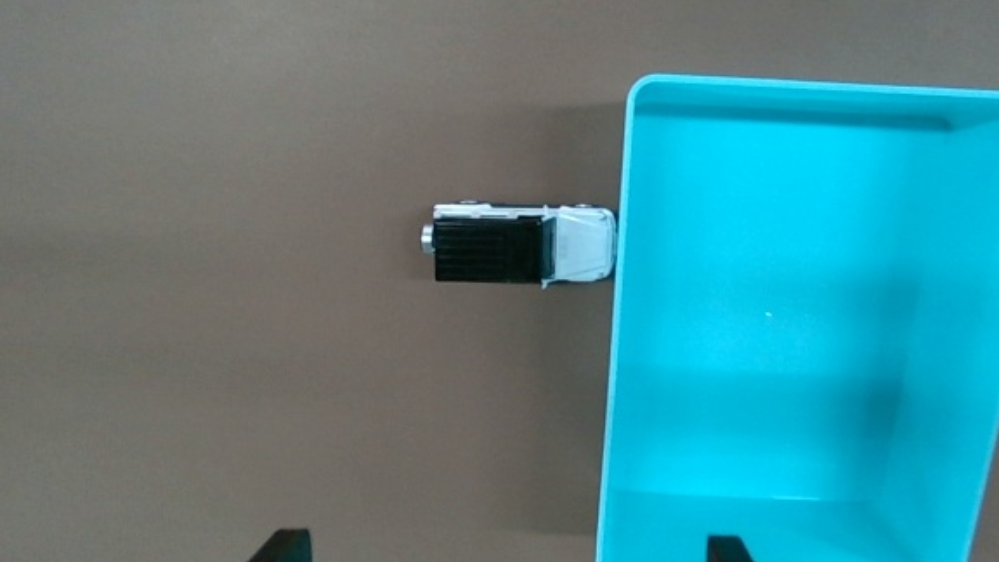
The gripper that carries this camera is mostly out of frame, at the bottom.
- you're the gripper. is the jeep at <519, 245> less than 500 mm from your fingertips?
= Yes
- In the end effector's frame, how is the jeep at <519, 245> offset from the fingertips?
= Left by 12 mm, up by 65 mm, forward by 279 mm
